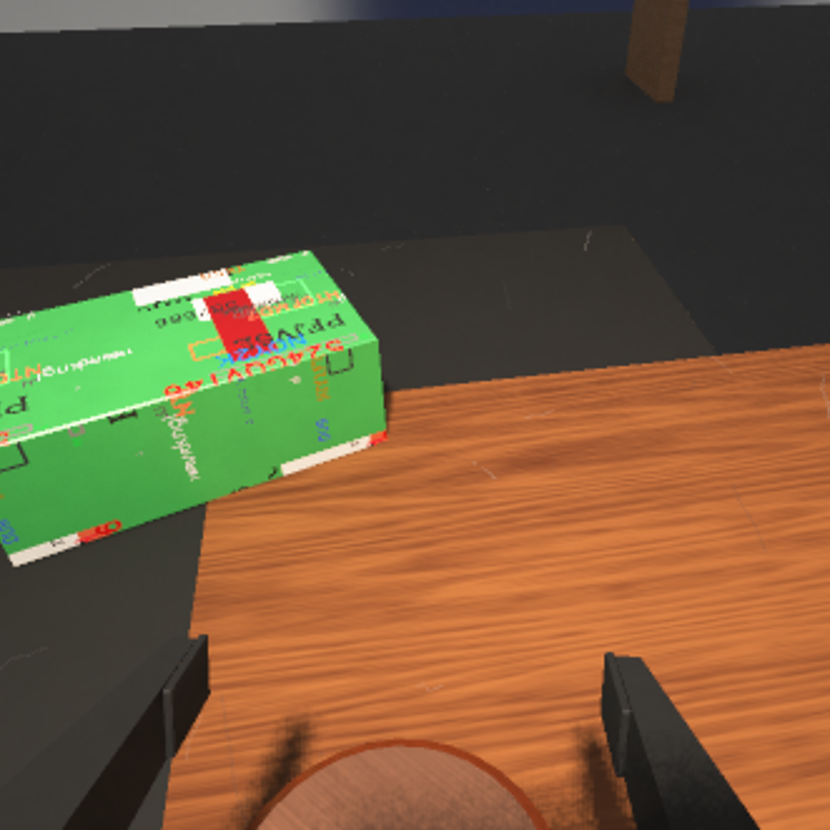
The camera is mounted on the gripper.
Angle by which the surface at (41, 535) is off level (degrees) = 90
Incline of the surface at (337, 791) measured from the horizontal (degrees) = 0
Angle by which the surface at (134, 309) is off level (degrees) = 0
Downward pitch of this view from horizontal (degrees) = 40
